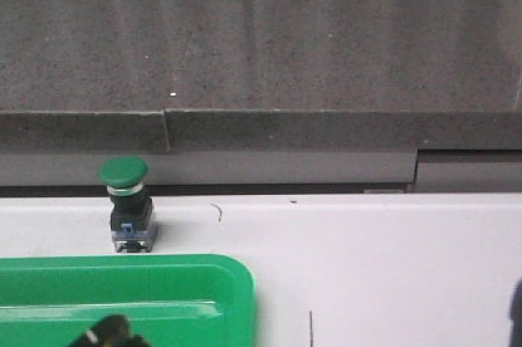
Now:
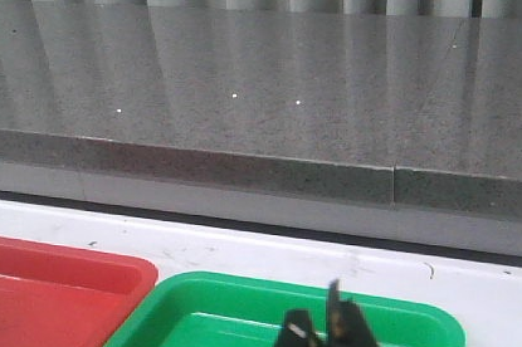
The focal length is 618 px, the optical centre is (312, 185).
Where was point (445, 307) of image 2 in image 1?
[234, 252]
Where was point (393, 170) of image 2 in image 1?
[163, 113]
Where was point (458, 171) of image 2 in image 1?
[232, 107]
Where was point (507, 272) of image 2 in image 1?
[293, 201]
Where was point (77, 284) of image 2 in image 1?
out of view
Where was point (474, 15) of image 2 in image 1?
out of view
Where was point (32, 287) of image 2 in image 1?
out of view
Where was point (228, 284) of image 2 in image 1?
out of view
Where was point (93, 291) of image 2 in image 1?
out of view
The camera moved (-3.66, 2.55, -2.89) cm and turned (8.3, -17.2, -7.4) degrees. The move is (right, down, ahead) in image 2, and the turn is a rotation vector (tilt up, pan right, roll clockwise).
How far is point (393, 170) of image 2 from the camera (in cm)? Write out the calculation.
Same point in image 1: (163, 113)
Lens distortion: small
Corrected for the turn = (163, 113) rotated by (-8.3, 17.2, 7.4) degrees = (356, 198)
Shift in x = 356 - 393 = -37 px
Pixels from centre = 356 - 312 = 44 px
Depth = (focal length * move right - pixels from centre * move ahead) / shift = (618 * (-3.66) - 44 * (-2.89)) / (-37) = (-2261.88 - (-127.16)) / (-37) = -2134.72 / (-37) = 57.7 cm
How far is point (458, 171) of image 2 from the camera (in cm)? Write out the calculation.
Same point in image 1: (232, 107)
Lens distortion: small
Corrected for the turn = (232, 107) rotated by (-8.3, 17.2, 7.4) degrees = (424, 200)
Shift in x = 424 - 458 = -34 px
Pixels from centre = 424 - 312 = 112 px
Depth = (focal length * move right - pixels from centre * move ahead) / shift = (618 * (-3.66) - 112 * (-2.89)) / (-34) = (-2261.88 - (-323.68)) / (-34) = -1938.2 / (-34) = 57.0 cm
